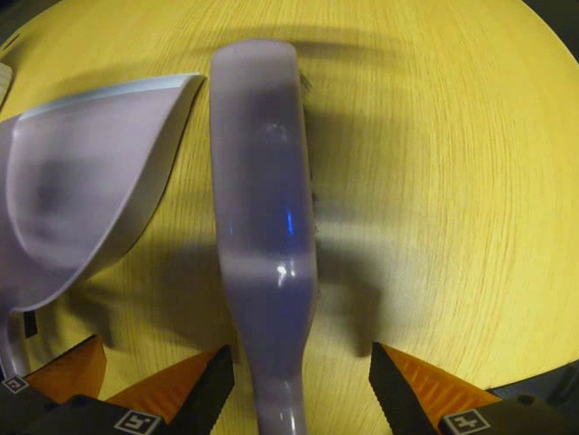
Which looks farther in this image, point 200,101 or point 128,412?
point 200,101

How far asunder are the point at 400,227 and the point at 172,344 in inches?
5.55

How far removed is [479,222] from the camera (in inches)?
4.98

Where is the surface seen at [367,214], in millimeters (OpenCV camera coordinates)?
(36, -3, 128)

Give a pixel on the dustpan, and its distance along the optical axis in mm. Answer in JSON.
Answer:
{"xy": [60, 198], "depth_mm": 133}

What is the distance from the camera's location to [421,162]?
127 mm

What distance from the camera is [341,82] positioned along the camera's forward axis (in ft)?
0.421

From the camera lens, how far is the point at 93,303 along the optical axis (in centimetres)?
13.8

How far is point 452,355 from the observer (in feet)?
0.418

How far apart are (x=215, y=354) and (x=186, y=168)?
0.339ft

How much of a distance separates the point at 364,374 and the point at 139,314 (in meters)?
0.133

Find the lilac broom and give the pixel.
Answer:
(263, 215)

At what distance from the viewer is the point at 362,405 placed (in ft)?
0.425

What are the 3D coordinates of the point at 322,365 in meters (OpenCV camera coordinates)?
(0.018, 0.086, 0.130)

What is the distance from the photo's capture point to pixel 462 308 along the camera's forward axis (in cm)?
12.7

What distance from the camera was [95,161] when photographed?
0.436 ft

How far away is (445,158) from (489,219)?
4.3 cm

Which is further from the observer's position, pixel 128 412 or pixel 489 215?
pixel 489 215

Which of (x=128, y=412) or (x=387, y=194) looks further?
(x=387, y=194)
